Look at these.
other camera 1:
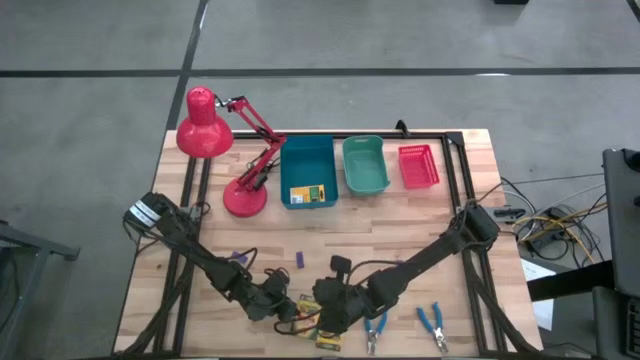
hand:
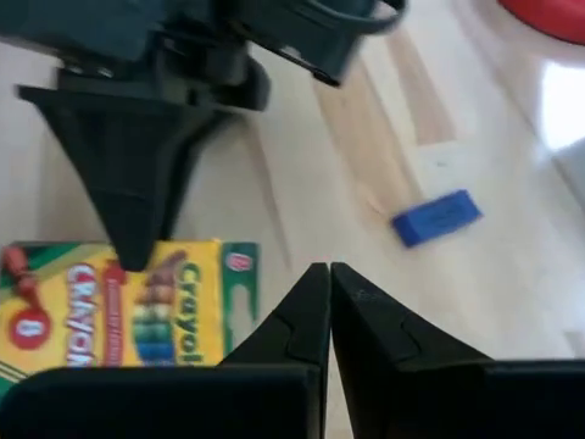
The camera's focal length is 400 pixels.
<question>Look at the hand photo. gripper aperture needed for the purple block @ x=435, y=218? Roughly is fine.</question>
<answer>2 cm</answer>
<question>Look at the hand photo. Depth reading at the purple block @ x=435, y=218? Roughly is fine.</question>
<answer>23 cm</answer>
